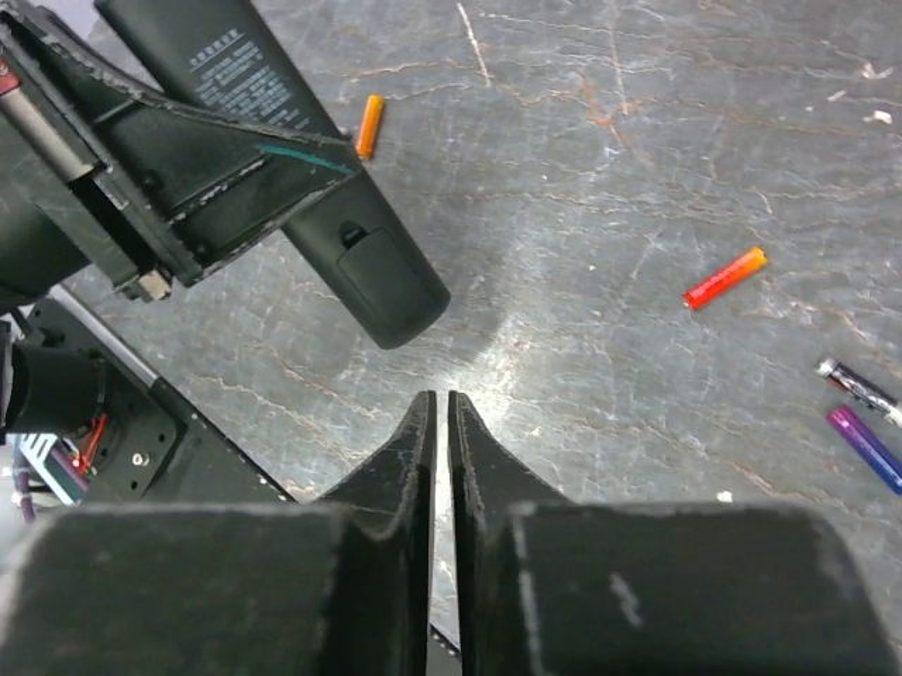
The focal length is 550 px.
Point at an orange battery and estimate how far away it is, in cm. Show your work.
Position in the image: (753, 259)
Edges: (687, 304), (763, 253)
Span in the image = sqrt((763 - 687)**2 + (304 - 253)**2) = 92 px
Real span ~ 4.3 cm
Distance = focal length * real span / span in the image = 550 * 4.3 / 92 = 25.7 cm
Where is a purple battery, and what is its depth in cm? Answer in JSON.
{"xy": [847, 423], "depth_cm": 24.8}
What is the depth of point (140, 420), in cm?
39.4
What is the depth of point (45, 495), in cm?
43.4
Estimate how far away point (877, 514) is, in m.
0.245
